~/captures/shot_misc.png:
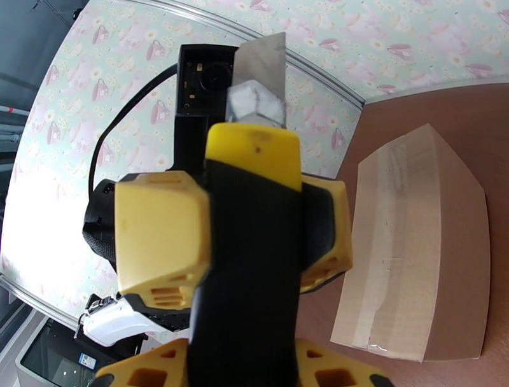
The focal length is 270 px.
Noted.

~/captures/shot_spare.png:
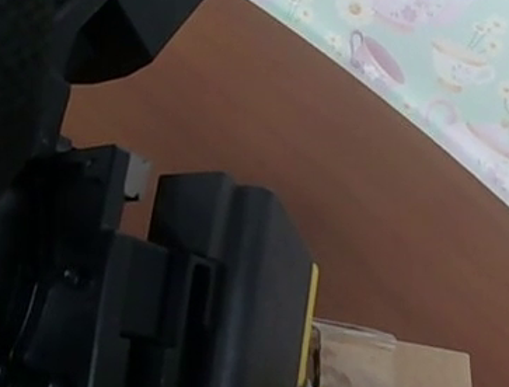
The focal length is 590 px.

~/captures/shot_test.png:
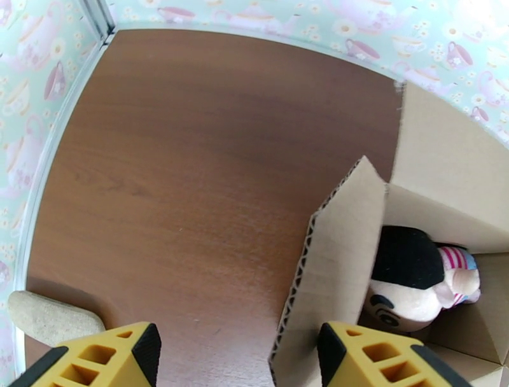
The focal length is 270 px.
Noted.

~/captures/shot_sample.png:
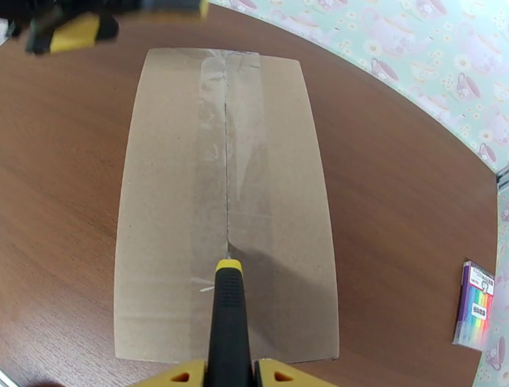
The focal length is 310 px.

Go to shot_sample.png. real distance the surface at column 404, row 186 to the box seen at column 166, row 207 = 39 centimetres.
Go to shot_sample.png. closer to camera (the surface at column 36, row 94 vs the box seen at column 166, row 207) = The box seen at column 166, row 207.
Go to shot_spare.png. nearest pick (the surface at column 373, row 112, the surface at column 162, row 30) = The surface at column 162, row 30.
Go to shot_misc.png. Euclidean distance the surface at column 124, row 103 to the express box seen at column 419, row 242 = 72 centimetres.
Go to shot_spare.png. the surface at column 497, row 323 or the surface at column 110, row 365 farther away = The surface at column 497, row 323.
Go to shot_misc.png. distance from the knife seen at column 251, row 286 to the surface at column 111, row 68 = 78 centimetres.
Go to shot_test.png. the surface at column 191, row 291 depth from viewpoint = 27 centimetres.
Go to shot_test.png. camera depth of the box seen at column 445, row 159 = 14 centimetres.
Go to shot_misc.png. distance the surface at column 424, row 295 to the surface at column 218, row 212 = 19 centimetres.
